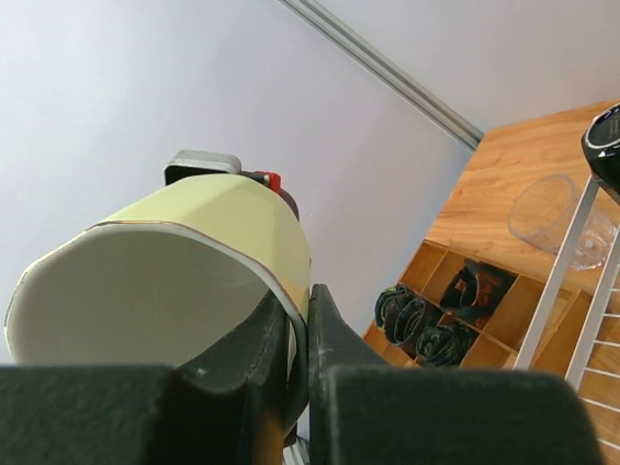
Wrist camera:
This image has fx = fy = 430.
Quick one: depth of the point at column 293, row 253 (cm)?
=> 14.4 centimetres
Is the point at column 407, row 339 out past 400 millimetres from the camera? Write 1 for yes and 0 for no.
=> 1
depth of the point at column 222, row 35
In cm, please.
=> 78.4 centimetres
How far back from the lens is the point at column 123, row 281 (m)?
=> 0.152 metres
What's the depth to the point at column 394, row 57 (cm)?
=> 81.5 centimetres
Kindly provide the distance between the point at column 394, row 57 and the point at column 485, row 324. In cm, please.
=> 54.7 centimetres
